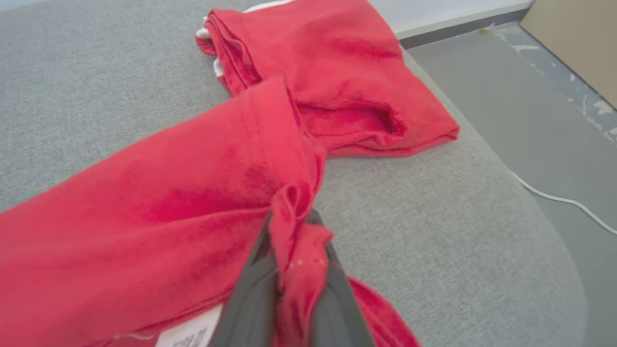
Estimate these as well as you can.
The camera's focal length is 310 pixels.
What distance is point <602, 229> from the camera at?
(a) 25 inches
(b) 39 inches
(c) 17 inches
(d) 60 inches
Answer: a
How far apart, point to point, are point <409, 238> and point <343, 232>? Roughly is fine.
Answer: 2 inches
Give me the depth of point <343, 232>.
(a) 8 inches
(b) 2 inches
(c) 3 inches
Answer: a
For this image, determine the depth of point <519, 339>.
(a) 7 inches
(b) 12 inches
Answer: a
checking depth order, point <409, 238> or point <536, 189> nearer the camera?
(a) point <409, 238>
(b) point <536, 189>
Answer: a
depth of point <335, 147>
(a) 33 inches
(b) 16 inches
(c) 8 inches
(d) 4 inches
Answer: c
